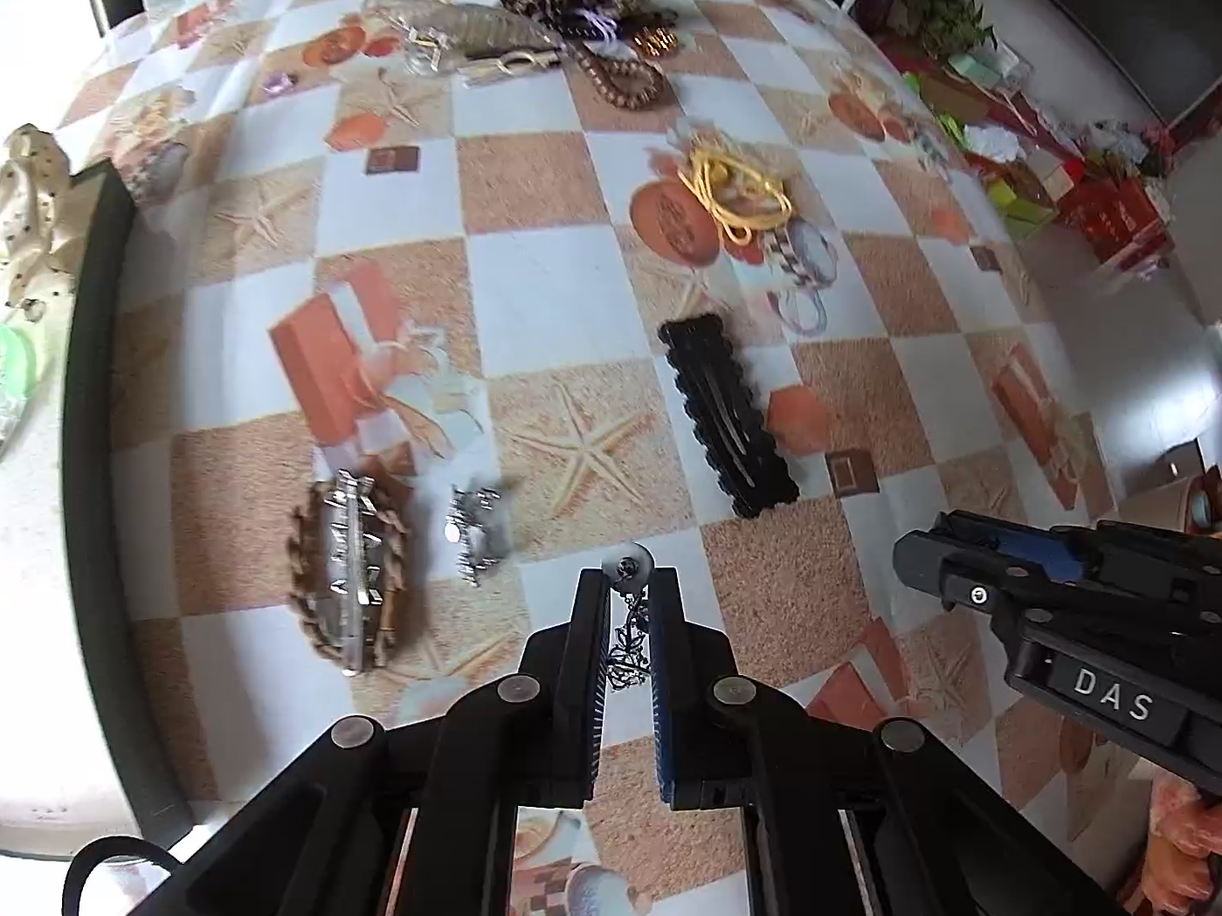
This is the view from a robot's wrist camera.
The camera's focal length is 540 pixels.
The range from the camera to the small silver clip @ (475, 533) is 16.9 cm.
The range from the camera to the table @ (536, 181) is 22.1 cm.
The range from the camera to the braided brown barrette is 15.4 cm.
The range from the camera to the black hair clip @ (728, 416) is 19.9 cm.
